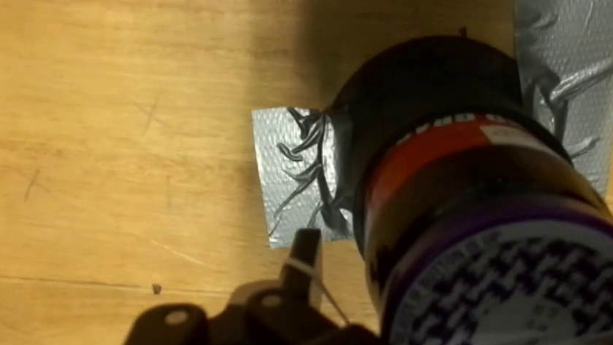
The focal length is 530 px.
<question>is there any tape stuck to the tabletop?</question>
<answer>yes, silver tape</answer>
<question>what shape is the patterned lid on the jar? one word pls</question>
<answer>round</answer>
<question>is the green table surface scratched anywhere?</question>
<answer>it's a tan wood surface, and yes, it has scratches</answer>
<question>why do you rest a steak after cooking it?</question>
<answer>so it holds its juices when cut</answer>
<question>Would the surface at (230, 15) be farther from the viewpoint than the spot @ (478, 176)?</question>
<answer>Yes</answer>
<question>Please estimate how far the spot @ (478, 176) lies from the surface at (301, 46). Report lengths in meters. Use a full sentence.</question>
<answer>The distance separating the spot @ (478, 176) and the surface at (301, 46) is roughly 0.116 m.</answer>
